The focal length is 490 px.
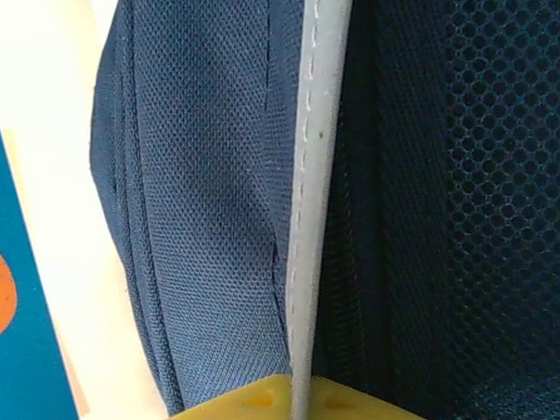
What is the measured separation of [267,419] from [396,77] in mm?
58

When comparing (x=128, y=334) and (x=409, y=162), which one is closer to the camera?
(x=409, y=162)

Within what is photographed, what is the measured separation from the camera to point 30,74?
66.1 centimetres

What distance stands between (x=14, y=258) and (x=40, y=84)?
0.767 feet

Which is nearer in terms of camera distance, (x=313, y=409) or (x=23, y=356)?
(x=313, y=409)

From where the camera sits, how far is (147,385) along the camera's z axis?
2.437ft

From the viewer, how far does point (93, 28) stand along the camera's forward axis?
715 mm

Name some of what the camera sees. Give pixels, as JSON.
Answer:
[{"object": "trim strip", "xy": [320, 109]}]

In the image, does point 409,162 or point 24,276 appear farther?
point 24,276

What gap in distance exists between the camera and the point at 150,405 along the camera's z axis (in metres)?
0.744

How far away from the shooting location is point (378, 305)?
92mm

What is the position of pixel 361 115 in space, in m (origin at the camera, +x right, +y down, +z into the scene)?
(0.014, -0.016, 0.084)

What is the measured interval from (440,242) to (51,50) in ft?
2.356

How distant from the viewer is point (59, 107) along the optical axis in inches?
26.87

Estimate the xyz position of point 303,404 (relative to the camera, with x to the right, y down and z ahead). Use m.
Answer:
(0.003, 0.027, 0.067)

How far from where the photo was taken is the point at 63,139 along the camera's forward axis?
684mm

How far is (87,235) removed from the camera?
0.697 metres

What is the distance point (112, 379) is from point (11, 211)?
0.894 feet
